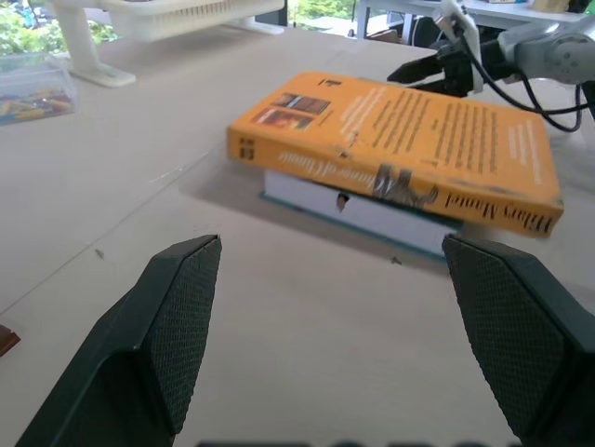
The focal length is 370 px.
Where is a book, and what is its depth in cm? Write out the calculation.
Pixel: (468, 160)
Edge pixels: (252, 108), (556, 180)
Size in pixels = sqrt((556 - 252)^2 + (180 - 108)^2) = 312 px
Physical size ≈ 23.9 cm
Distance = focal length * physical size / size in pixels = 370 * 23.9 / 312 = 28.3 cm
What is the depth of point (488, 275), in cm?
8.0
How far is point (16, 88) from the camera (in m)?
0.40
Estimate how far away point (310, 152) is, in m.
0.27
